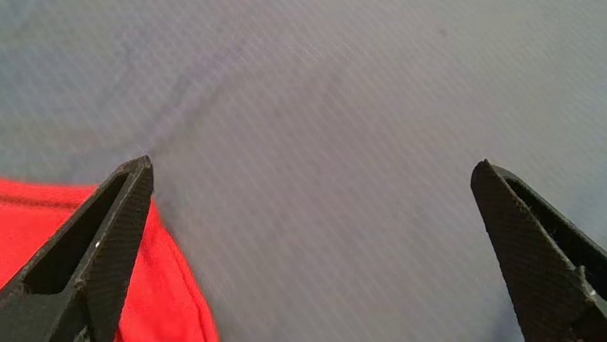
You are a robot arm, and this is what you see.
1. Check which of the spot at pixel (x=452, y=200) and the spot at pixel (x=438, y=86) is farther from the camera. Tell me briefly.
The spot at pixel (x=438, y=86).
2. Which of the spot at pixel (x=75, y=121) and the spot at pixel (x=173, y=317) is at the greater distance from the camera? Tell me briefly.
The spot at pixel (x=75, y=121) is further.
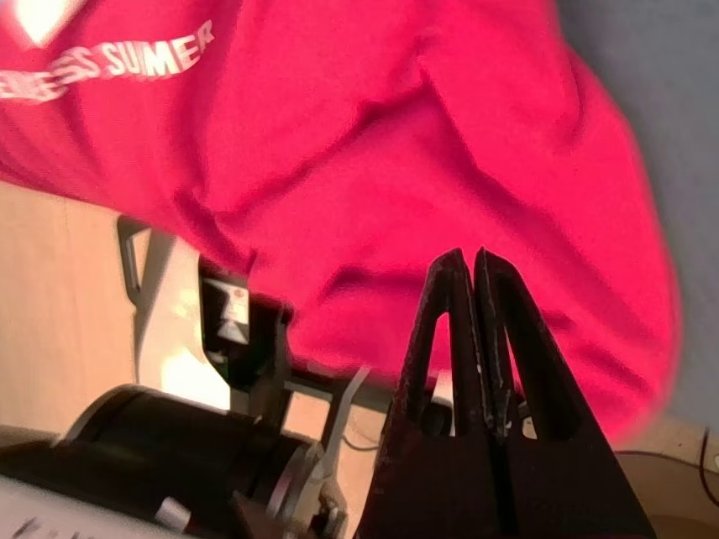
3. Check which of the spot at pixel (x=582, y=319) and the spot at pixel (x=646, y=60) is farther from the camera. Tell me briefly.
The spot at pixel (x=582, y=319).
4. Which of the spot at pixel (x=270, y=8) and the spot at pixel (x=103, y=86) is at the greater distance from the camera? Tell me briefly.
The spot at pixel (x=103, y=86) is further.
